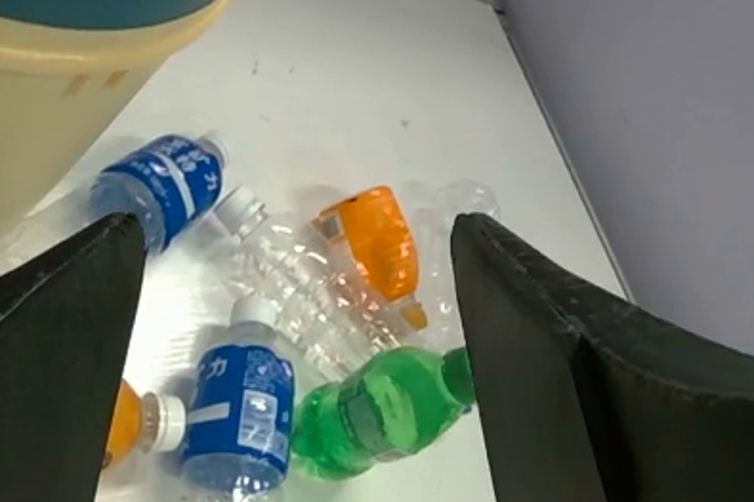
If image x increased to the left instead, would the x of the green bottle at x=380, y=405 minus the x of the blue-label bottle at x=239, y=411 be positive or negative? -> negative
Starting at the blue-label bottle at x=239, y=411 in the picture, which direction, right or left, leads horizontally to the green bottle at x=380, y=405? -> right
